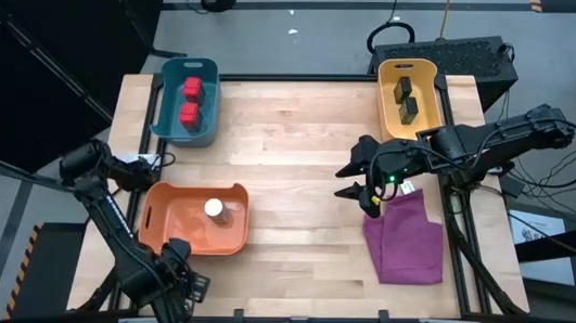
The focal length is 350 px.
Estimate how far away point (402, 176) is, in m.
0.672
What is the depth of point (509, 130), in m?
0.631
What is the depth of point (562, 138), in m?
0.654
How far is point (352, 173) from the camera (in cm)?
77.8
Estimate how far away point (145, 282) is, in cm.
60.5
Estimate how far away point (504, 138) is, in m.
0.626
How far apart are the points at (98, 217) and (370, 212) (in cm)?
49.5
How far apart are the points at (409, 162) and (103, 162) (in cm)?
55.7
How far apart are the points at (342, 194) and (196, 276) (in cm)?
37.4
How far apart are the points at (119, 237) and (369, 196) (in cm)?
45.9
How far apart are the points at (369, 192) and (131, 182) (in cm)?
60.5
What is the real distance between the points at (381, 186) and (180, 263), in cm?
46.7
